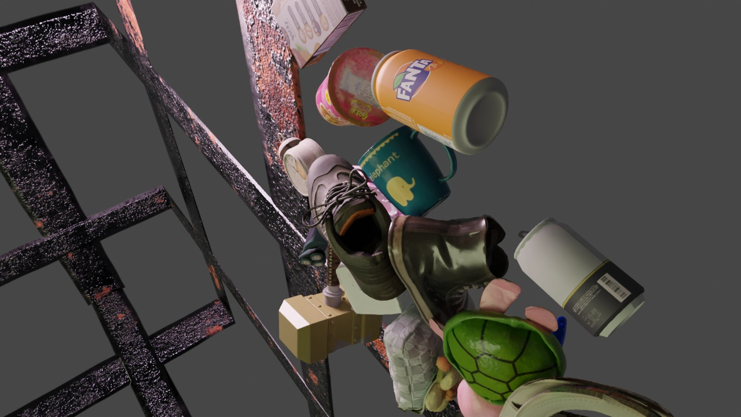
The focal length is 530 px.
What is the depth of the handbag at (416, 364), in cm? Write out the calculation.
Edge pixels: (405, 309), (425, 409)
Actual span ≈ 16.7 cm
Apparent span = √((425 − 405)² + (409 − 309)²) = 102 px
Distance = focal length × actual span / apparent span = 530 × 16.7 / 102 = 86.8 cm
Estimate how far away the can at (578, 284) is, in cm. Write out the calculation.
Edge pixels: (521, 232), (622, 323)
Actual span ≈ 13.4 cm
Apparent span = √((622 − 521)² + (323 − 232)²) = 136 px
Distance = focal length × actual span / apparent span = 530 × 13.4 / 136 = 52.2 cm
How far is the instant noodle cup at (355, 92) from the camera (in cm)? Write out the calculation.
Edge pixels: (355, 47), (355, 125)
Actual span ≈ 10.3 cm
Apparent span = 125 − 47 = 78 px
Distance = focal length × actual span / apparent span = 530 × 10.3 / 78 = 70.0 cm
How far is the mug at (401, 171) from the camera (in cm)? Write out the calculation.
Edge pixels: (385, 136), (444, 201)
Actual span ≈ 11.0 cm
Apparent span = √((444 − 385)² + (201 − 136)²) = 88 px
Distance = focal length × actual span / apparent span = 530 × 11.0 / 88 = 66.2 cm
